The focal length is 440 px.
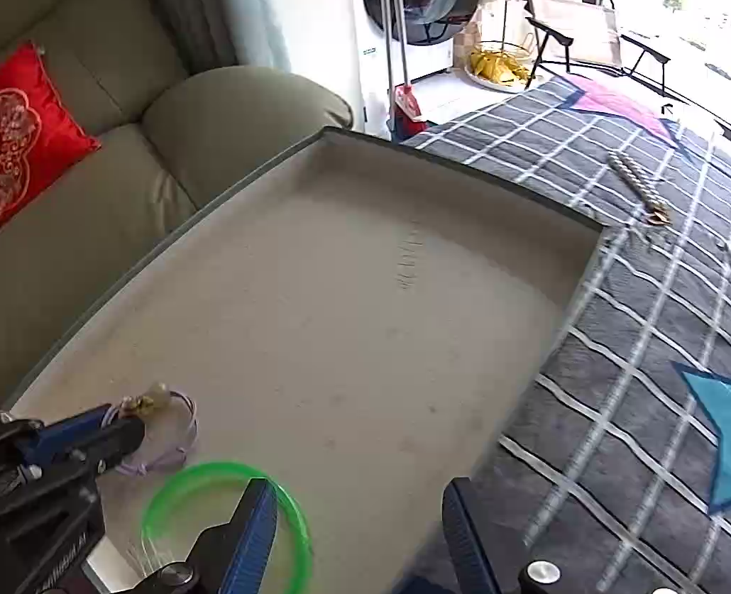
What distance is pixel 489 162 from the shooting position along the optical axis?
32.6 centimetres

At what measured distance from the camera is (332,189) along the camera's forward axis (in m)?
0.302

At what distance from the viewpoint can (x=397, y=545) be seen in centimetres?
15.2

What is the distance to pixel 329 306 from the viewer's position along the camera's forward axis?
0.233 metres

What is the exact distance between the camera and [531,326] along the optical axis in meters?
0.217

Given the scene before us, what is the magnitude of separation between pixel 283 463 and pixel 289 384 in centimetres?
4.0

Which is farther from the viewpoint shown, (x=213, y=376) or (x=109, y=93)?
(x=109, y=93)

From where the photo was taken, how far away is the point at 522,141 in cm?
35.3

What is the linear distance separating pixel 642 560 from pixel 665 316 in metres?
0.148

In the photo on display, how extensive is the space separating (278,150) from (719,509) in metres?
0.529

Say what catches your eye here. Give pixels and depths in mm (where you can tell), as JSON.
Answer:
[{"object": "green bangle", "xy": [292, 521]}, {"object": "grey checked blanket", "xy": [618, 394], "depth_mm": 191}]

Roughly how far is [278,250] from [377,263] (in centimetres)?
6.2

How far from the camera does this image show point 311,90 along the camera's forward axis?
1.812 ft

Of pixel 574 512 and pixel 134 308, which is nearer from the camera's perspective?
pixel 574 512

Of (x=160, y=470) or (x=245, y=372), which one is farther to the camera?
(x=245, y=372)

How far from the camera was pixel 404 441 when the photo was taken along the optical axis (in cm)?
18.1

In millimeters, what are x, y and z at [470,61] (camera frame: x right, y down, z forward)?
(493, -1150, 1836)

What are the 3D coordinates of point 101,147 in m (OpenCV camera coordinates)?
(-0.459, -0.290, 0.647)
